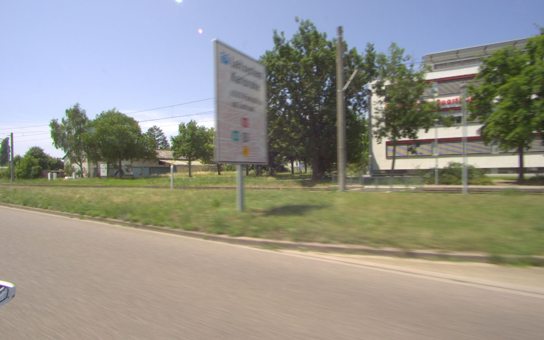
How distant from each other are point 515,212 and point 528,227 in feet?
5.94

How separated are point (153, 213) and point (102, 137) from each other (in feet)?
146

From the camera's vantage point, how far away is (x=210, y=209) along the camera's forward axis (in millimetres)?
8996

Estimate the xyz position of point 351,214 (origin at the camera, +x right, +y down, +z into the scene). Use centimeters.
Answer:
(220, 117, 798)

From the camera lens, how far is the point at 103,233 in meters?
7.28

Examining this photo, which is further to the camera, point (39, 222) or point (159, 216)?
point (39, 222)

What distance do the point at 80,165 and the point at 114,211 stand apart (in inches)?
2490

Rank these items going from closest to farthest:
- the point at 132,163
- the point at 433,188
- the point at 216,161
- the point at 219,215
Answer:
1. the point at 219,215
2. the point at 216,161
3. the point at 433,188
4. the point at 132,163

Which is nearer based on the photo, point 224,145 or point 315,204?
point 224,145

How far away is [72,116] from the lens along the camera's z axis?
48907mm

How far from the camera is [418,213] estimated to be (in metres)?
8.13

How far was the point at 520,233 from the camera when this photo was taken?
18.5 ft

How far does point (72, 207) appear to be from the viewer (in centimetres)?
1059

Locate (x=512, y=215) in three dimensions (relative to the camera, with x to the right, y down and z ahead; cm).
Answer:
(617, 113, 742)

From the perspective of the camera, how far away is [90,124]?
47303 millimetres

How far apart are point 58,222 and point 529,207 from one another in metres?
14.0

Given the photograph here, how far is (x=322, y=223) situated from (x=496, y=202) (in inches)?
265

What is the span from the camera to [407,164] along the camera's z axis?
33.2m

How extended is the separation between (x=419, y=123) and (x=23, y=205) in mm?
26098

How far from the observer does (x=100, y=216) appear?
9.18 meters

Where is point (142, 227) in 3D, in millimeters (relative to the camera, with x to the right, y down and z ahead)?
(-3601, 1545, 8000)

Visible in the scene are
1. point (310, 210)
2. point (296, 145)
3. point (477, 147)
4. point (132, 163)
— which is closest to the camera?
point (310, 210)

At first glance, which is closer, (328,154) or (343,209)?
(343,209)
